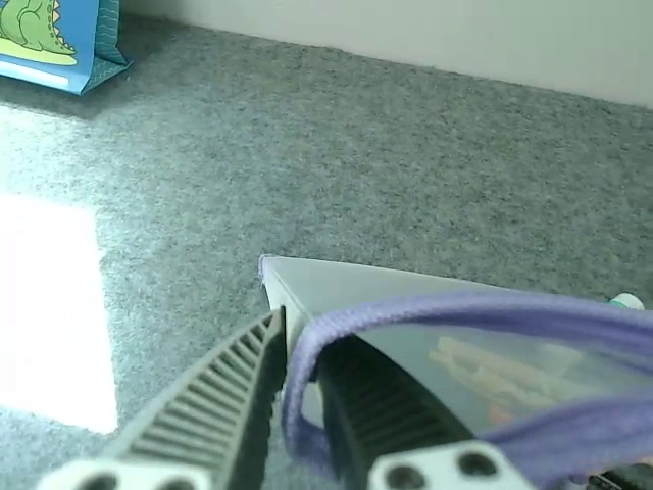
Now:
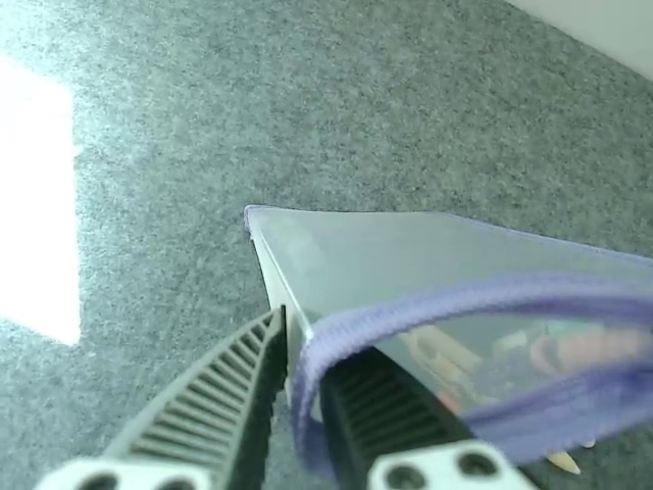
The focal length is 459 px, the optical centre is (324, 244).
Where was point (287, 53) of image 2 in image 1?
[272, 146]
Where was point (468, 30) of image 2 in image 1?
[424, 98]
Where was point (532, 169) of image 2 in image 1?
[517, 190]
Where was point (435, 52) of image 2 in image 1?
[400, 119]
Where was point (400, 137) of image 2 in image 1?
[388, 188]
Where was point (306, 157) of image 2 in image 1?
[306, 221]
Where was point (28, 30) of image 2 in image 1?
[53, 174]
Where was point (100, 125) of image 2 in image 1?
[120, 231]
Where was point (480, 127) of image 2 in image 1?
[457, 166]
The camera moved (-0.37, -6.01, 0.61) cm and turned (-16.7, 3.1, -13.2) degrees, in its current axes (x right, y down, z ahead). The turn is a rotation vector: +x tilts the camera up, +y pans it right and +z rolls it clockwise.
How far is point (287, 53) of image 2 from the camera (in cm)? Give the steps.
Same point in image 1: (272, 146)
Lens distortion: small
Corrected for the turn = (272, 146) rotated by (16.7, -3.1, 13.2) degrees = (283, -22)
Parallax in y = -22 − 53 = -75 px
Pixels from centre = -22 − 244 = -266 px
Depth = (focal length × move down − pixels from centre × move ahead) / parallax = (459 × (-6.01) − (-266) × 0.61) / (-75) = (-2758.59 − (-162.26)) / (-75) = -2596.33 / (-75) = 34.6 cm
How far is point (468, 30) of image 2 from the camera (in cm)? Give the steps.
Same point in image 1: (424, 98)
Lens distortion: small
Corrected for the turn = (424, 98) rotated by (16.7, -3.1, 13.2) degrees = (462, -35)
Parallax in y = -35 − 30 = -65 px
Pixels from centre = -35 − 244 = -279 px
Depth = (focal length × move down − pixels from centre × move ahead) / parallax = (459 × (-6.01) − (-279) × 0.61) / (-65) = (-2758.59 − (-170.19)) / (-65) = -2588.4 / (-65) = 39.8 cm
